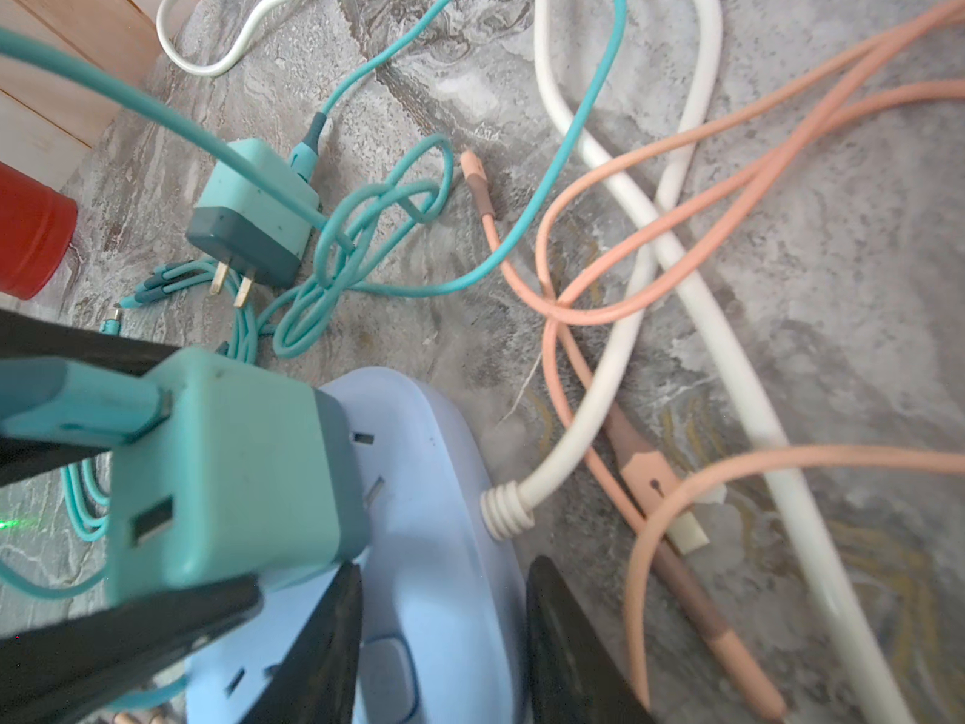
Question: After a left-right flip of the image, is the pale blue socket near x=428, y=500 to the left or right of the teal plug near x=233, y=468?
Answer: left

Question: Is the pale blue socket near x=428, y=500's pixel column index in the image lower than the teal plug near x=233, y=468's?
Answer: no

